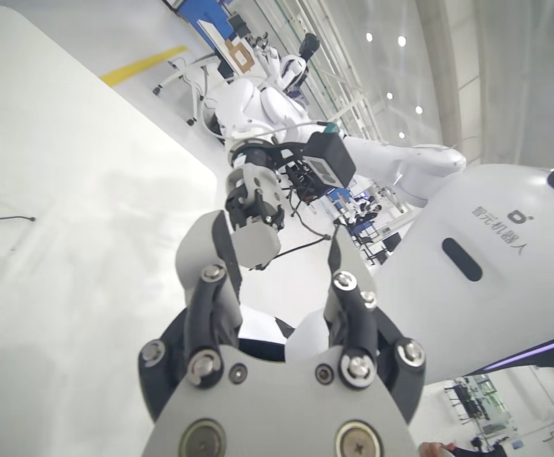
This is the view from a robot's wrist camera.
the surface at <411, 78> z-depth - 428 cm
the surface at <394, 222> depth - 499 cm
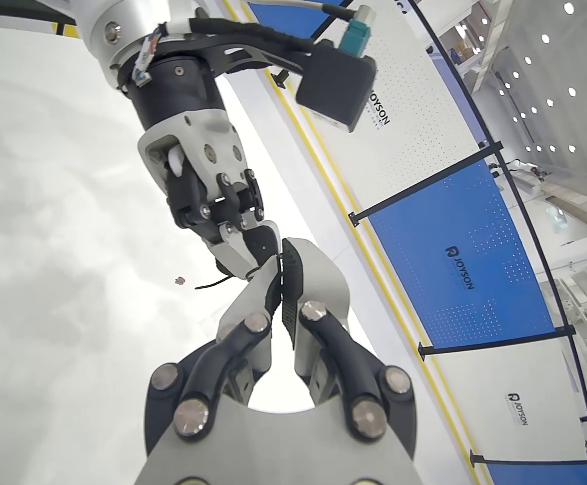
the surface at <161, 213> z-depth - 35 cm
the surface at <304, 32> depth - 179 cm
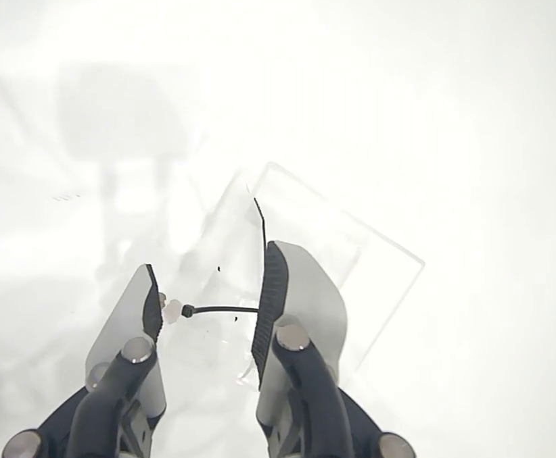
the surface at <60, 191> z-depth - 15 cm
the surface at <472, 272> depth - 25 cm
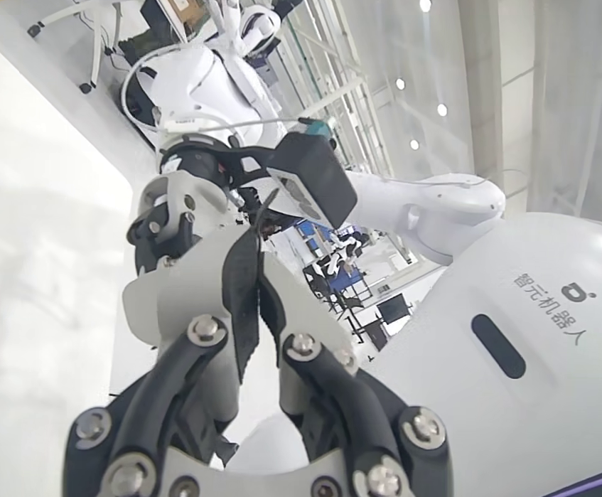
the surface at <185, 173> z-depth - 24 cm
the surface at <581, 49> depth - 340 cm
